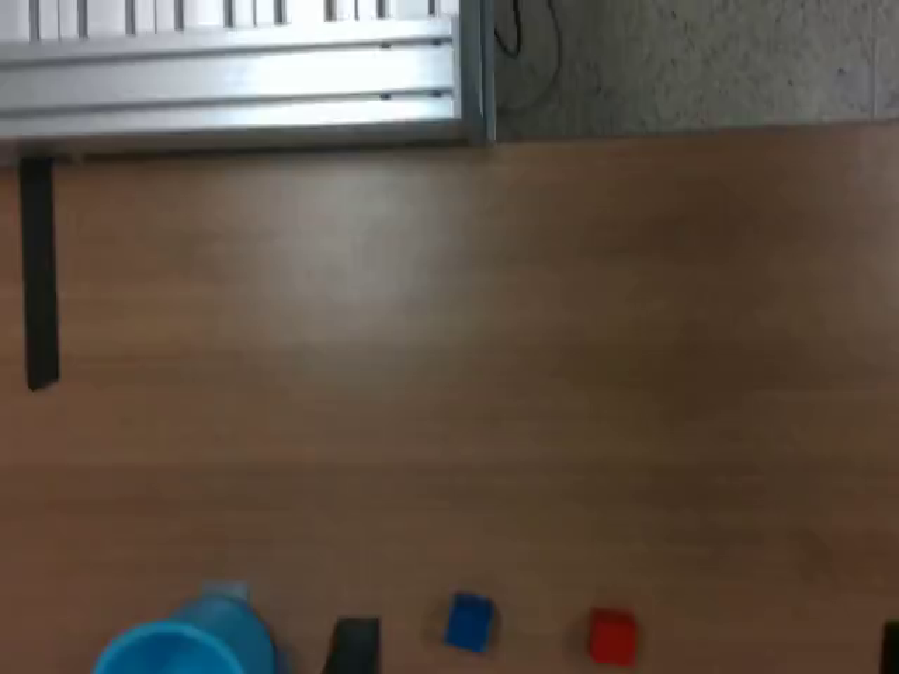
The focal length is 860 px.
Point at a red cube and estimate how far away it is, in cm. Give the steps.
Position in the image: (613, 628)
Opposite edges: (589, 635), (636, 640)
Span in the image = sqrt((636 - 589)^2 + (640 - 635)^2) = 47 px
Actual span ≈ 2.8 cm
Depth = focal length * actual span / span in the image = 860 * 2.8 / 47 = 51.2 cm
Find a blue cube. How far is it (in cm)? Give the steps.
Position in the image: (472, 611)
Opposite edges: (450, 617), (490, 627)
Span in the image = sqrt((490 - 450)^2 + (627 - 617)^2) = 41 px
Actual span ≈ 2.5 cm
Depth = focal length * actual span / span in the image = 860 * 2.5 / 41 = 52.4 cm
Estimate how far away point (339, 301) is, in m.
0.561
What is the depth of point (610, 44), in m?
1.264
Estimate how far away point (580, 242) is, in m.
0.546
